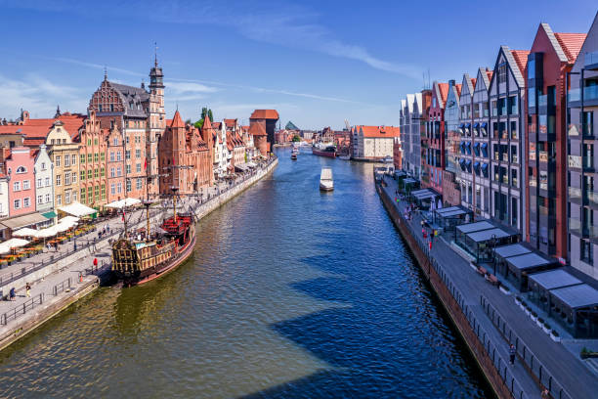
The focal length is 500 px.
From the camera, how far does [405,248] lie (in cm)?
5866

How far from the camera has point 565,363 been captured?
81.1ft

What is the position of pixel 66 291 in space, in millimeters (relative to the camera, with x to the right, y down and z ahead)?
(-18385, 7315, 39906)

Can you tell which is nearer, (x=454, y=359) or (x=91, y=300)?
(x=454, y=359)

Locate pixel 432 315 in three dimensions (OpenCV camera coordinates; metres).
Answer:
(10.00, 8.68, 37.78)

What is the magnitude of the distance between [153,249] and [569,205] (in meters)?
34.9

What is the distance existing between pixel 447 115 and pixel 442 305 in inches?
1557

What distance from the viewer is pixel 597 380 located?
22781 mm

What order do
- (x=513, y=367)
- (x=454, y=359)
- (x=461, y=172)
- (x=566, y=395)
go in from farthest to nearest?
(x=461, y=172) → (x=454, y=359) → (x=513, y=367) → (x=566, y=395)

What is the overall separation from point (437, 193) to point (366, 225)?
39.1 ft

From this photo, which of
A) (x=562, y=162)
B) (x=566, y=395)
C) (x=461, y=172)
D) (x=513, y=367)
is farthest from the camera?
(x=461, y=172)

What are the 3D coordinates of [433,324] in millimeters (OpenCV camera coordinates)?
(9594, 8896, 35969)

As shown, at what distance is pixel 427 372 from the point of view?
29062mm

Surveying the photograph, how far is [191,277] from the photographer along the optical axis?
4838cm

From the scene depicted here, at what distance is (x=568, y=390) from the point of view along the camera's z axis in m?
21.8

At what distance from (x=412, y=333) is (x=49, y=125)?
61.8 metres

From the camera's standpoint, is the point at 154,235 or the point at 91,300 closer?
the point at 91,300

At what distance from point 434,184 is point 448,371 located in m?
52.7

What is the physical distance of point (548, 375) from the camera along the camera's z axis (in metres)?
22.8

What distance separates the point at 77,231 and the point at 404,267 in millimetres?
36984

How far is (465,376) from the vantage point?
92.9 feet

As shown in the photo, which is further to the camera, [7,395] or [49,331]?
[49,331]

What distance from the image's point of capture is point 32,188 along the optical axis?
5784 centimetres
